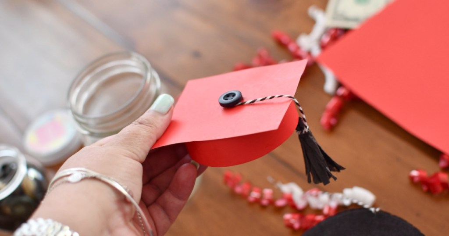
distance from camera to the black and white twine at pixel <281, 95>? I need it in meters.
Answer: 0.343 m
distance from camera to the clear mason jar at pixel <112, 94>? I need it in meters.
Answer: 0.500 m
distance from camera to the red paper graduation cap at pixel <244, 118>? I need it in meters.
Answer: 0.349 m
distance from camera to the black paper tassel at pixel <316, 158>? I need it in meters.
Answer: 0.367 m
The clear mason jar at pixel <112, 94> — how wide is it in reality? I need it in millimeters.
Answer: 77 mm
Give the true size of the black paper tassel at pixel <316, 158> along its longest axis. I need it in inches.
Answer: 1.7 in
